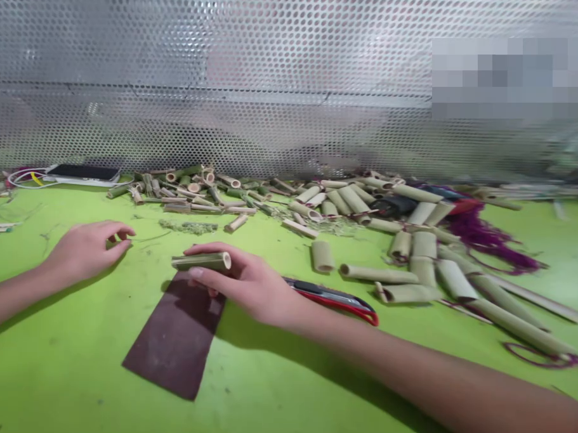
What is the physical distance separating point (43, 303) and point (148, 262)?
0.470ft

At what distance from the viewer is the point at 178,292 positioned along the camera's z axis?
0.794 feet

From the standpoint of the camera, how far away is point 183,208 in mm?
389

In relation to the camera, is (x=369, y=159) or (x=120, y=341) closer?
(x=120, y=341)

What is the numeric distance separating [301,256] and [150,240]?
25.9 cm

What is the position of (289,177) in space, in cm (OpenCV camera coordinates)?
(0.1, -15.9, 71.0)

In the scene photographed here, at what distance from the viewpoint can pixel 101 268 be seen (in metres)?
0.189

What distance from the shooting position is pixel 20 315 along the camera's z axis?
0.381 ft

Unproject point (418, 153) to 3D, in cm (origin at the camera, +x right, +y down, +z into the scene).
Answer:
(36.6, -27.4, 94.5)

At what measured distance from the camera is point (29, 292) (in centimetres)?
12.3

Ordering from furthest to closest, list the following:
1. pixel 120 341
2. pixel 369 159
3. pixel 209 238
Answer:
pixel 369 159, pixel 209 238, pixel 120 341

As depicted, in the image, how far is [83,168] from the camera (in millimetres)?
349

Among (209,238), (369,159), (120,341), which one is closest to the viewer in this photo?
(120,341)

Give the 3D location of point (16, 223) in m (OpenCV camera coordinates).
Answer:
(-0.457, 0.024, 0.188)

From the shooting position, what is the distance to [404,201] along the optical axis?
556 millimetres

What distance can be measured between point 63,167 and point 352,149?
2.988 ft

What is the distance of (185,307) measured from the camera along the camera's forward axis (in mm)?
231

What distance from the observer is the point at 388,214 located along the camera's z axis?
55.1 centimetres

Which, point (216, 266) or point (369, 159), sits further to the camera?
point (369, 159)

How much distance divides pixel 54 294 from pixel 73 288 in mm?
21

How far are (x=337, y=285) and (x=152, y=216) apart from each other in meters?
0.340

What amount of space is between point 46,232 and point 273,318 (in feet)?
1.261
